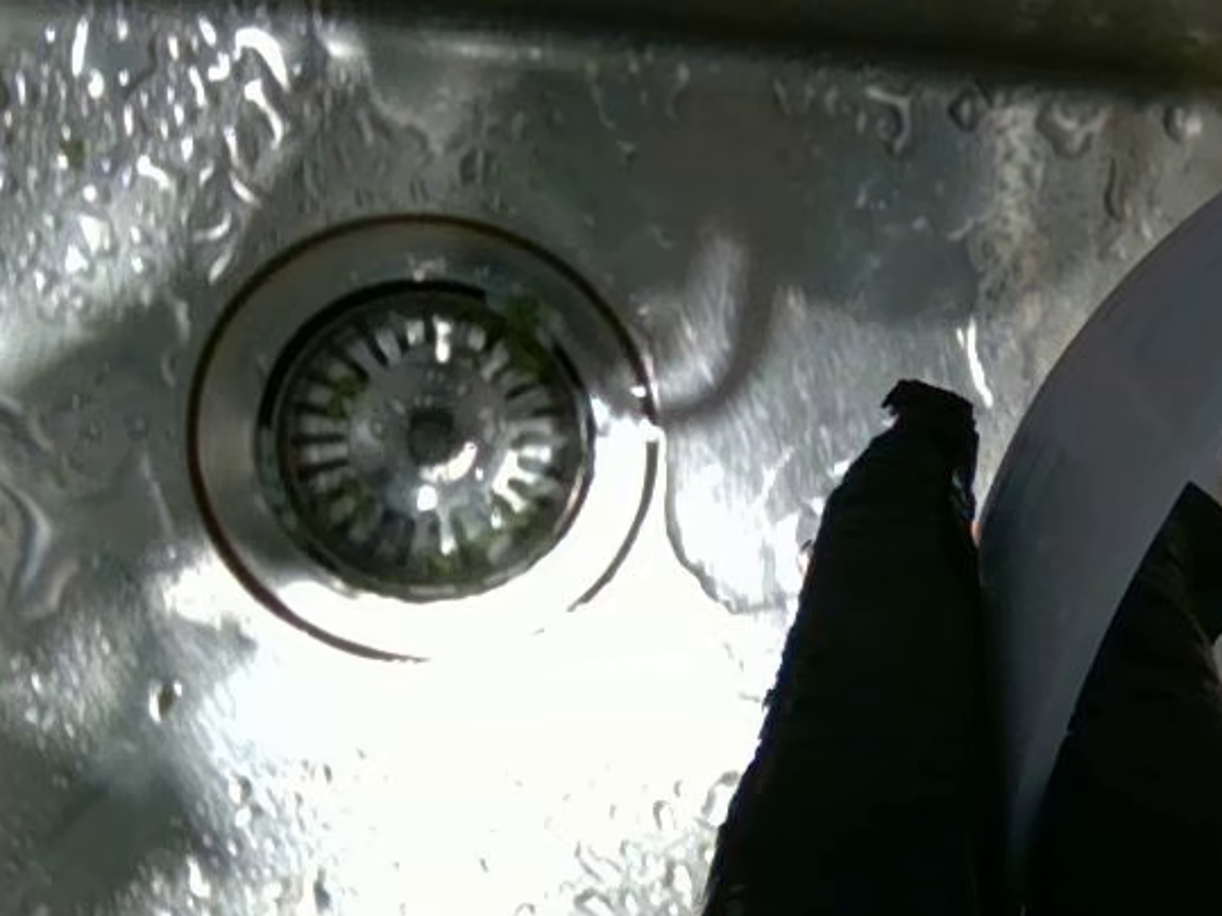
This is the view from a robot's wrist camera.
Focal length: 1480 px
Edge to edge, the drain strainer at pixel column 416, row 402 spans 11.4 cm.
The drain strainer at pixel column 416, row 402 sits 38.2 cm from the camera.
